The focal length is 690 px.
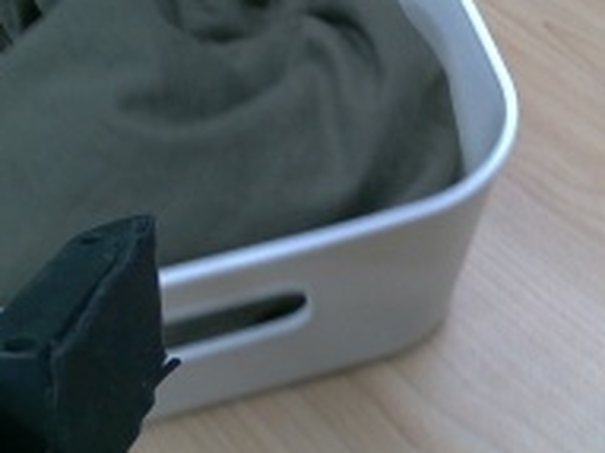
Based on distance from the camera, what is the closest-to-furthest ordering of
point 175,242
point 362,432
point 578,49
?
point 175,242 → point 362,432 → point 578,49

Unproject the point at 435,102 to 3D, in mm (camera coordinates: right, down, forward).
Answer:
(40, -37, 202)

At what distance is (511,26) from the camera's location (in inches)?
12.93

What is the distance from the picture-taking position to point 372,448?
0.738ft

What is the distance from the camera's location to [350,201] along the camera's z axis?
178mm

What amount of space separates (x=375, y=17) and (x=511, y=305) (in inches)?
4.49

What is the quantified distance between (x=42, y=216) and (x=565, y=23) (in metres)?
0.264

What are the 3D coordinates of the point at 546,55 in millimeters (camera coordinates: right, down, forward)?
(115, -80, 316)

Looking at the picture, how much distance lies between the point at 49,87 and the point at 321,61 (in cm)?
7.8

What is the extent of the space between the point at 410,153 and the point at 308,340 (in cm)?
6.1

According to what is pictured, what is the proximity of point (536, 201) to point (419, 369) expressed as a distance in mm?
86

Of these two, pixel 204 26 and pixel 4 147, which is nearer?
pixel 4 147

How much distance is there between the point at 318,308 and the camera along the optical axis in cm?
18.3

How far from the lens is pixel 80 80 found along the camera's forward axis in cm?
18.2

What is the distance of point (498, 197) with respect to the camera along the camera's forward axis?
10.71 inches

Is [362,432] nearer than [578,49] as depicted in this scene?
Yes

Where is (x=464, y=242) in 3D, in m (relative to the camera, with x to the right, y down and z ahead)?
(0.043, 0.004, 0.180)

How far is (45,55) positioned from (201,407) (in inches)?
4.83

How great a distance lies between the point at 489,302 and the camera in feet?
0.816

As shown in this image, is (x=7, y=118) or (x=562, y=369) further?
(x=562, y=369)

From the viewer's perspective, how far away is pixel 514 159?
28.3 cm

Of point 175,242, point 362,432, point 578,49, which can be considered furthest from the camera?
point 578,49

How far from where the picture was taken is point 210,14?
0.249 metres
